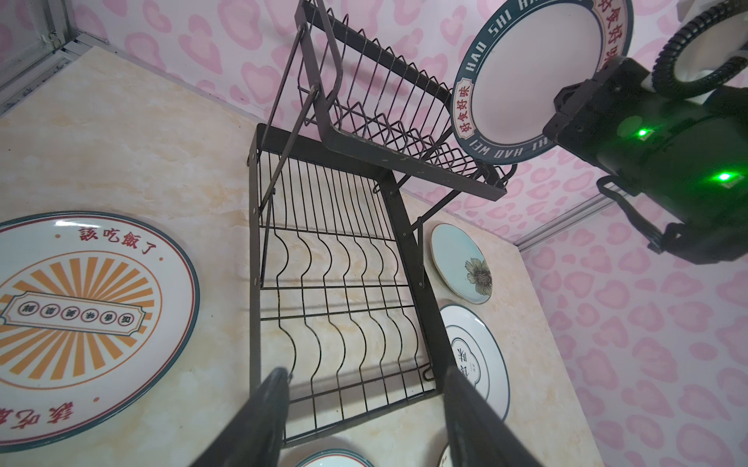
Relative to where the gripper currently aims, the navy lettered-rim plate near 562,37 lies 22 centimeters right and 14 centimeters up.
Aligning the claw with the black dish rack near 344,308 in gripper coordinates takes 3 centimeters left and 20 centimeters down.
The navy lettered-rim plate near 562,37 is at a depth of 30 centimeters.
